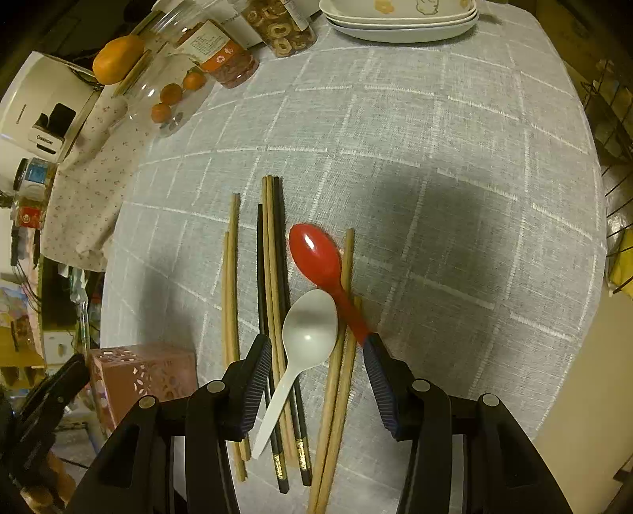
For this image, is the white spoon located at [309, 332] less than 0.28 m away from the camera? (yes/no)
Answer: Yes.
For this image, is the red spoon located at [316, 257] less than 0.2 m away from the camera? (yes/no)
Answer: Yes.
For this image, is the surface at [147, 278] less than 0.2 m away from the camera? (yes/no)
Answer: No.
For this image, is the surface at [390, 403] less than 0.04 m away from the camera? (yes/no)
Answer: No.
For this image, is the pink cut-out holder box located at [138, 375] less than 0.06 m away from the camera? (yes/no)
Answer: No.
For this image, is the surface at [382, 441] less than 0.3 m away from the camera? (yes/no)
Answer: Yes.
